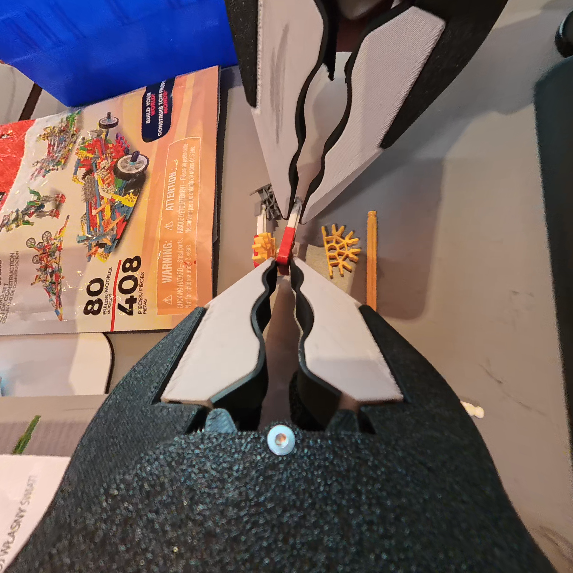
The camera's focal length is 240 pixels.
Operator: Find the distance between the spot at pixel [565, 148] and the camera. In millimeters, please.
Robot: 148 mm
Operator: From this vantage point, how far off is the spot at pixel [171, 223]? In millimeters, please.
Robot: 190 mm
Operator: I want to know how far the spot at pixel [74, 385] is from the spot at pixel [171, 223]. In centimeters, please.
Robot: 14.8 cm
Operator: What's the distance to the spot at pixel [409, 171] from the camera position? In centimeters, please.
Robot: 17.8 cm
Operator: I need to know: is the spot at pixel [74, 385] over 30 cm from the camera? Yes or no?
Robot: no
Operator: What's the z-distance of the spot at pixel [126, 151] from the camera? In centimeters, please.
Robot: 22.8 cm
